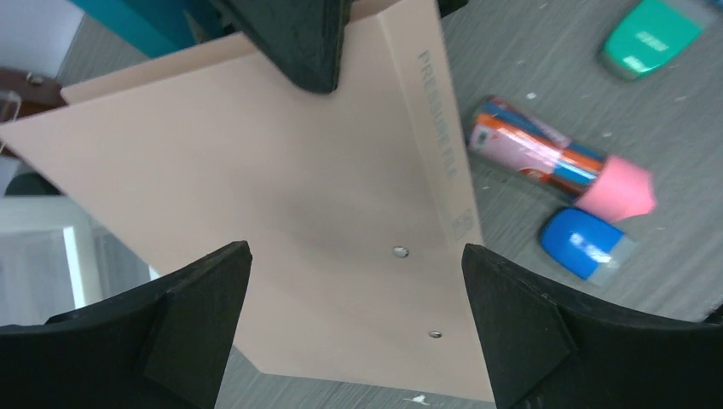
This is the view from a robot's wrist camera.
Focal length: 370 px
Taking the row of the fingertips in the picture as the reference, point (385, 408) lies below it.
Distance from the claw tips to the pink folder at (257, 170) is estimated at 5 cm.
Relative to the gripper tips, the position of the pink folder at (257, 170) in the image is higher.
